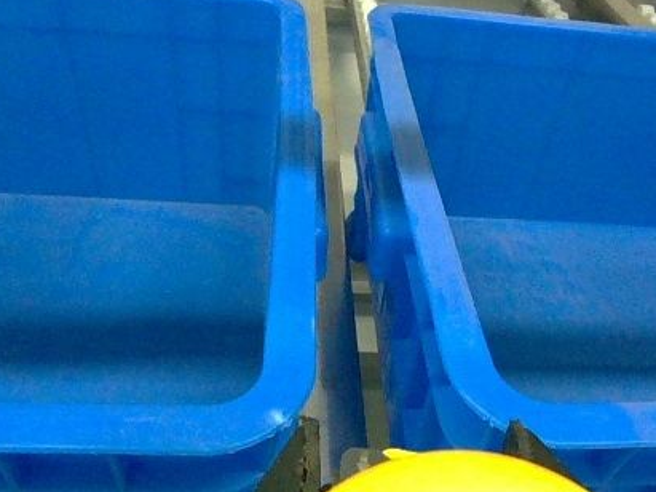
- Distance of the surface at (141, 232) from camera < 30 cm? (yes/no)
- no
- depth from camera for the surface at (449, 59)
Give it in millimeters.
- 428 mm
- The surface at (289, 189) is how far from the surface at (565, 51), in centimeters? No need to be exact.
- 26 cm
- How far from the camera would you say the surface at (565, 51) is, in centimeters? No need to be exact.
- 43 cm
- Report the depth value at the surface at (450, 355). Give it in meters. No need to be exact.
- 0.19 m
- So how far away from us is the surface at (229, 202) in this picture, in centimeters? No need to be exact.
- 49 cm
